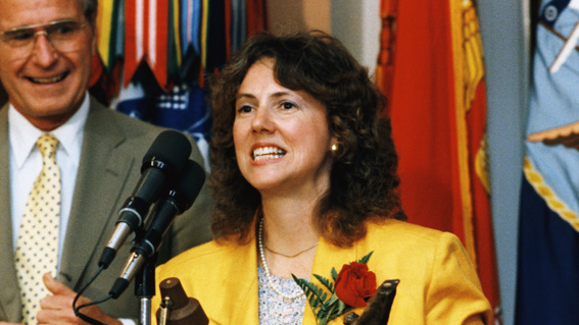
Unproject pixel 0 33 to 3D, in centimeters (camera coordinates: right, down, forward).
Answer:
(-94, -42, 588)

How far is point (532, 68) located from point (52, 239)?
1.63m

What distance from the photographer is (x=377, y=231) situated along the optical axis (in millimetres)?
4666

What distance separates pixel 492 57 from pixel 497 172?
0.42 m

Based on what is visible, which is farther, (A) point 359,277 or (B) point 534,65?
(B) point 534,65

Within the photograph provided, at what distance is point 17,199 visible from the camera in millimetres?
5732

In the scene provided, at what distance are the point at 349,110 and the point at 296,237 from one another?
0.37 metres

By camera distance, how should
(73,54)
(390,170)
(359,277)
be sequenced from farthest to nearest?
(73,54)
(390,170)
(359,277)

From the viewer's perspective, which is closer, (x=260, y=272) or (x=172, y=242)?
(x=260, y=272)

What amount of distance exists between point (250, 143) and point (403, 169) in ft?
4.29

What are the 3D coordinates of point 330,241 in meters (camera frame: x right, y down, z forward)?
(0.10, 0.20, 4.63)

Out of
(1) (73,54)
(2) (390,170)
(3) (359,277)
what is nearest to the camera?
(3) (359,277)

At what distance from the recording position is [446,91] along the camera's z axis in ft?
19.4

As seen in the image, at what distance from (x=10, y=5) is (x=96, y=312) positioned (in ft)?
4.13

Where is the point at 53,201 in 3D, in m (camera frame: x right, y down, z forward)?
(-0.73, 0.12, 5.61)

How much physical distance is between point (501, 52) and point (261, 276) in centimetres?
212

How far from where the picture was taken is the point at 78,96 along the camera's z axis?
589 cm

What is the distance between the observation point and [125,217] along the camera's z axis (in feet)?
10.6

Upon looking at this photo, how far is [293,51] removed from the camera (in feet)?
15.9

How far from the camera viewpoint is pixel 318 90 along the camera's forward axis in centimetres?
471

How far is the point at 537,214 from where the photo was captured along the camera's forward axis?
5658 millimetres

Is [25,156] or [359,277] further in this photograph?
[25,156]

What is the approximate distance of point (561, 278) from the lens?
5.48 metres
